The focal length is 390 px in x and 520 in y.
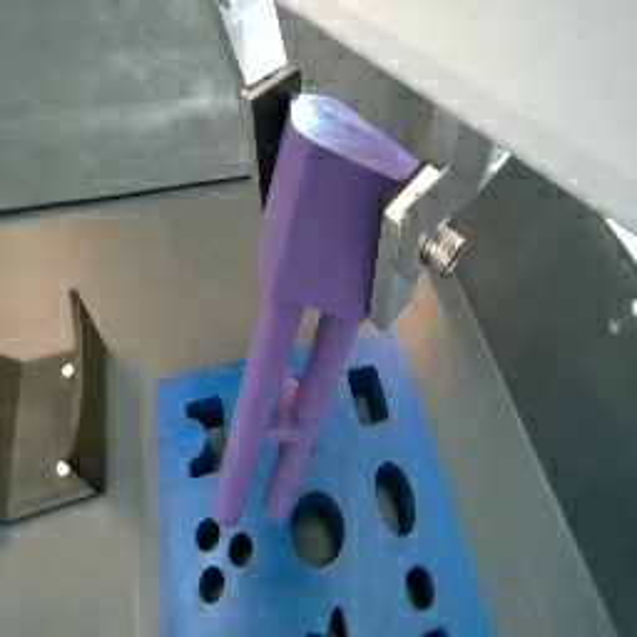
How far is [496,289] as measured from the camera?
1.407 ft

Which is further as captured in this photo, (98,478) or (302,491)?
(98,478)

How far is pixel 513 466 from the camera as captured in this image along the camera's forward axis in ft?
1.259

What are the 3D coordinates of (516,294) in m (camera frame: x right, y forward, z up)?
(0.216, 0.406, 0.019)

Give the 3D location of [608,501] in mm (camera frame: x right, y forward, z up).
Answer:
(255, 330, -118)

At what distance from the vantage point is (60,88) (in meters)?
0.463

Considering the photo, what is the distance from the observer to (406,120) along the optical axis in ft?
1.836

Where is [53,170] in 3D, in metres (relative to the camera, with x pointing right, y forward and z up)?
(-0.316, 0.471, 0.136)

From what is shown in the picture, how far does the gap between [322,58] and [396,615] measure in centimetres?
49.7

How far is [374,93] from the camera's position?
1.803 ft

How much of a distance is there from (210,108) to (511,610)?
0.525 metres

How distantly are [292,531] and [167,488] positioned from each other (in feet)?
0.358

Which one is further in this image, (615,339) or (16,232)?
(16,232)

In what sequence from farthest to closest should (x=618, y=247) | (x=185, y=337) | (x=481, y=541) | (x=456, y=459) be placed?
1. (x=185, y=337)
2. (x=456, y=459)
3. (x=481, y=541)
4. (x=618, y=247)

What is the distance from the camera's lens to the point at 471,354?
1.429ft

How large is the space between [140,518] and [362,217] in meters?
0.315

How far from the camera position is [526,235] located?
39.3 centimetres

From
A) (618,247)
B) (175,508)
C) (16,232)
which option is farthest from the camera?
(16,232)

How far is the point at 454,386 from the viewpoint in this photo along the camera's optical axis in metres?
0.416

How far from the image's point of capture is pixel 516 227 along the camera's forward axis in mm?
404

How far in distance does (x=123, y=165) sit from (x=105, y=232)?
0.070 m

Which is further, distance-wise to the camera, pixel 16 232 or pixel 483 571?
pixel 16 232

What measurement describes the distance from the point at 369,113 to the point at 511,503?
411mm
